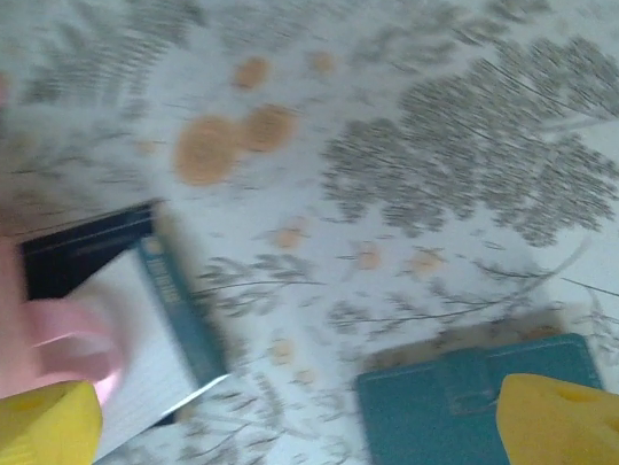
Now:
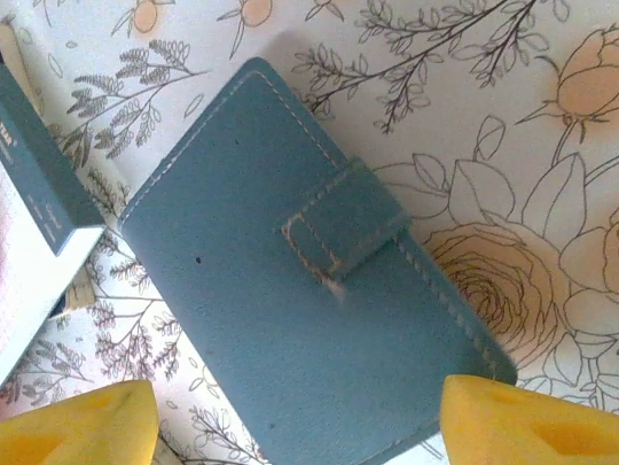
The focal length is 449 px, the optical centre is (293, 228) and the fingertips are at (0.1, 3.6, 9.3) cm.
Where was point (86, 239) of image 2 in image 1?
[217, 381]
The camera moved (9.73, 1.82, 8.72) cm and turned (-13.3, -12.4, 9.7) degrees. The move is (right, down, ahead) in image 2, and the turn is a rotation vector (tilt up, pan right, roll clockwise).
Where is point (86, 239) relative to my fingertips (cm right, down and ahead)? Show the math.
Match in image 1: (217, 381)
Lens distortion: small
Without the rotation = (217, 381) rotated by (13.3, 12.4, -9.7) degrees = (333, 273)
Shift in x = 333 − 86 = 247 px
Pixels from centre = 333 − 293 = 40 px
Depth = (focal length × move right − pixels from centre × move ahead) / shift = (449 × 9.73 − 40 × 8.72) / 247 = (4368.77 − 348.8) / 247 = 4019.97 / 247 = 16.3 cm
Right of the camera = (x − centre x) × depth / focal length = (86 − 293) × 16.3 / 449 = -7.5 cm
Down from the camera = (y − centre y) × depth / focal length = (239 − 228) × 16.3 / 449 = 0.4 cm
From the fingertips = (right, down, depth) − fingertips = (-7.5, 0.4, 16.3) − (0.1, 3.6, 9.3) = (-7.6, -3.2, 7.0) cm
Between the fingers? no
